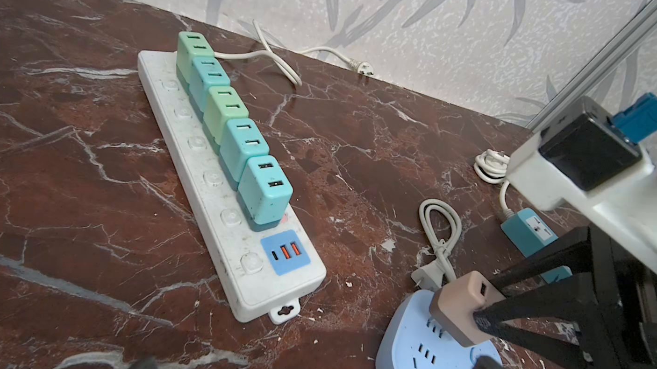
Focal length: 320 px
In image terms, the vertical direction the block @ (265, 189) must move to reach the white power strip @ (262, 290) is down.
Compared with the white power strip, the plug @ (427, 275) sits to the right in the photo.
The plug, when compared with the teal adapter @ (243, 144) in the photo, sits on the right.
Shifting the teal adapter @ (243, 144) onto where the block @ (265, 189) is means going, along the camera's axes, 21mm to the right, 34mm down and 19mm back.
The way the block @ (265, 189) must go, vertically in the frame, to land at the plug is down.
